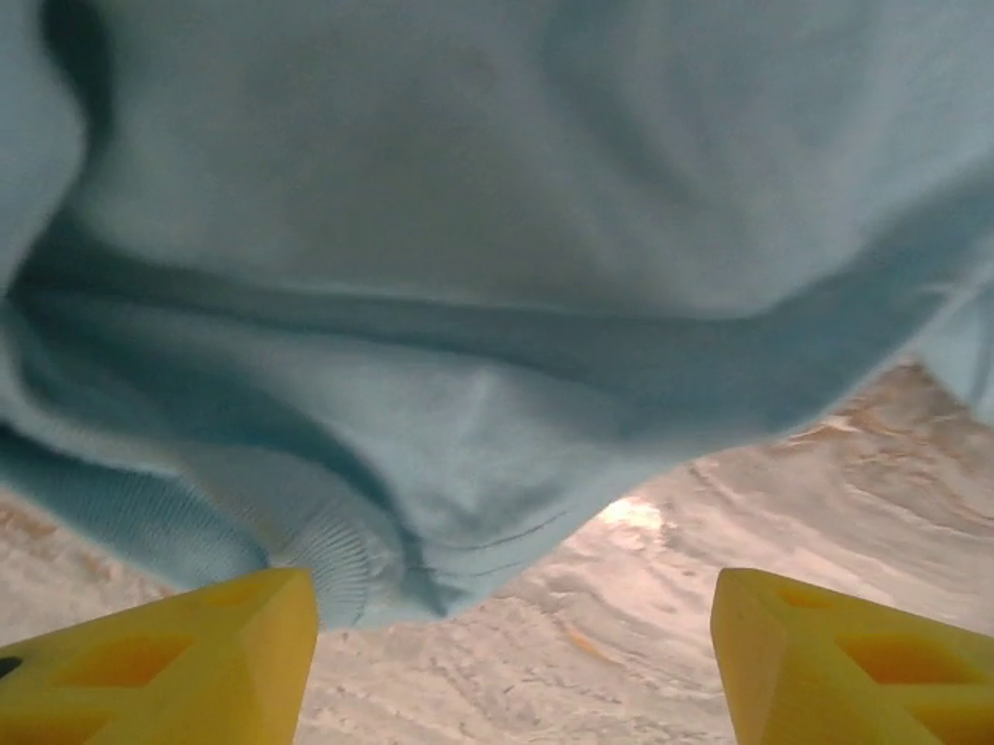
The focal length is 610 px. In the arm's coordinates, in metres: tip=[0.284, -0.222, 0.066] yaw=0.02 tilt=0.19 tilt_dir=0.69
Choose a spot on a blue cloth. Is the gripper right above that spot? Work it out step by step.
Blue cloth: pixel (378, 283)
Going straight down, the gripper lands at: (483, 469)
Offset right in the image ≈ -0.019 m
Offset up in the image ≈ 0.040 m
Image right, in the arm's axes = (cos(yaw), sin(yaw)) = (cos(0.02), sin(0.02)) = (1.000, 0.020)
Image up, in the arm's axes = (-sin(yaw), cos(yaw)) = (-0.020, 1.000)
Move = offset right × image right + offset up × image up = -0.019 × (1.000, 0.020) + 0.040 × (-0.020, 1.000) = (-0.020, 0.040) m
Goal = tip + move = (0.284, -0.222) + (-0.020, 0.040) = (0.264, -0.182) m
Distance to move = √((-0.020)² + 0.040²) = 0.045 m
Lined up (within 0.02 m)? 0.045 ≥ 0.02, so no
